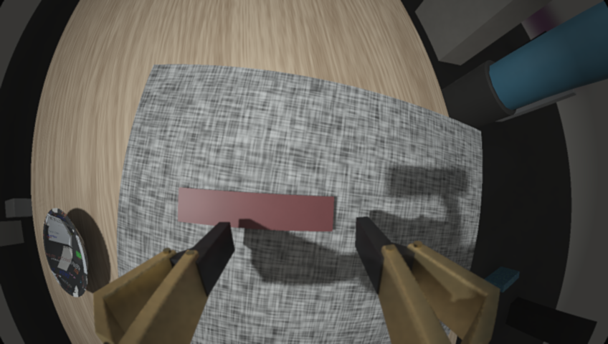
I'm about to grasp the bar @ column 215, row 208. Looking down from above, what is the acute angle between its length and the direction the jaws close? 5°
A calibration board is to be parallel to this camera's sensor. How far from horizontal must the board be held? 9°
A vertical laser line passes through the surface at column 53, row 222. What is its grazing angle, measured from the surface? 45°
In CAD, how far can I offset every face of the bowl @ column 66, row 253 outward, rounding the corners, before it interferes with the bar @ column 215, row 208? 0.116 metres
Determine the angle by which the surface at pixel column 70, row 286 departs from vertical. 45°
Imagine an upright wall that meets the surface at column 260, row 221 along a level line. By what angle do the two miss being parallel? 90°
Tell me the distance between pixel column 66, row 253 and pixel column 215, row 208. 0.223 metres
